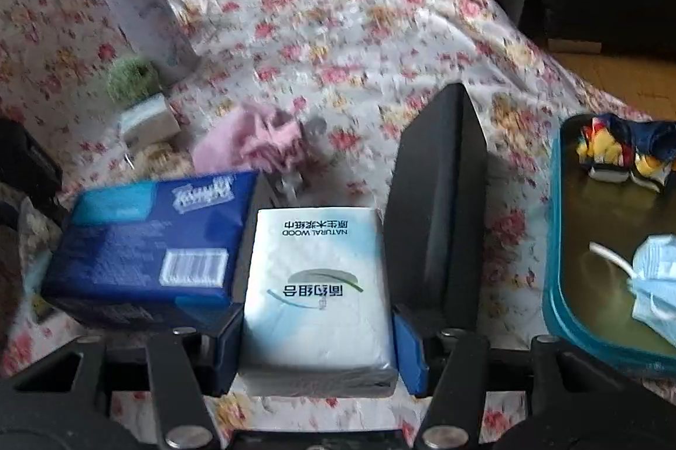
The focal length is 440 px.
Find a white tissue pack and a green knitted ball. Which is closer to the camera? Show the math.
White tissue pack: at (316, 307), depth ≈ 12.1 cm
Green knitted ball: at (131, 78), depth ≈ 43.0 cm
Comparison: 12.1 < 43.0
Answer: white tissue pack
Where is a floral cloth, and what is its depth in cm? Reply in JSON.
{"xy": [339, 24], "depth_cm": 46.5}
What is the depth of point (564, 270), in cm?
24.8
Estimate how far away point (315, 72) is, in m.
0.40
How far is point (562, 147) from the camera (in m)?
0.30
